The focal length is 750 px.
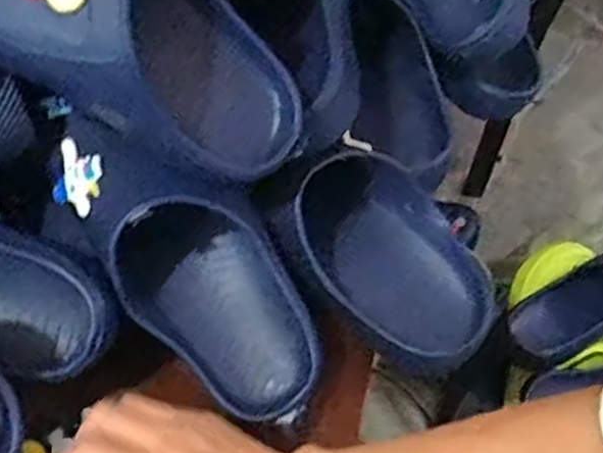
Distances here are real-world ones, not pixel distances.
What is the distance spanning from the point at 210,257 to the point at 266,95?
0.129 meters

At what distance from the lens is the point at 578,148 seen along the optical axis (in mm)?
1506

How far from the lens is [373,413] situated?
3.406 feet

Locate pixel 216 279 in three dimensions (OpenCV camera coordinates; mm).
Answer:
(-60, 37, 518)

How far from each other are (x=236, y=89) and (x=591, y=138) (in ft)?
4.039

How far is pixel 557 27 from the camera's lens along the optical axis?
1572 millimetres

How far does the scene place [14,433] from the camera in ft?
1.398

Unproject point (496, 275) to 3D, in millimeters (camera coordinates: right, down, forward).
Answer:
(302, 78, 1195)

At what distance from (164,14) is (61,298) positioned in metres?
0.198

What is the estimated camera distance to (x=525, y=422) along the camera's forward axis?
1.424ft

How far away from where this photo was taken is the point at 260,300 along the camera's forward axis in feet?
1.673

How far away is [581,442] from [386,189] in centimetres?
22.2

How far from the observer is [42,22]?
38.5 cm

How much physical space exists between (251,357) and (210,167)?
0.142 m

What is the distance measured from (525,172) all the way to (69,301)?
3.741 ft

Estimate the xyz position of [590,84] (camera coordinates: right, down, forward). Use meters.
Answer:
(0.584, -0.289, 1.573)

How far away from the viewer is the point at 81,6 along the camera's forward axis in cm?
37.6

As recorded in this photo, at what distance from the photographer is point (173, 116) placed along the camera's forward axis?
0.421 metres
